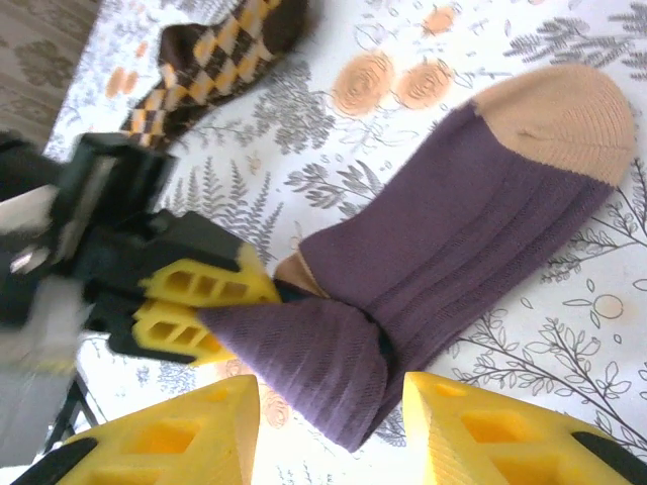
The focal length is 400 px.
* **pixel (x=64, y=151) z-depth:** 511 millimeters
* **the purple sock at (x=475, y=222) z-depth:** 166 millimeters
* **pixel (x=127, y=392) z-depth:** 315 millimeters
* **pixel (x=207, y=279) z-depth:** 169 millimeters
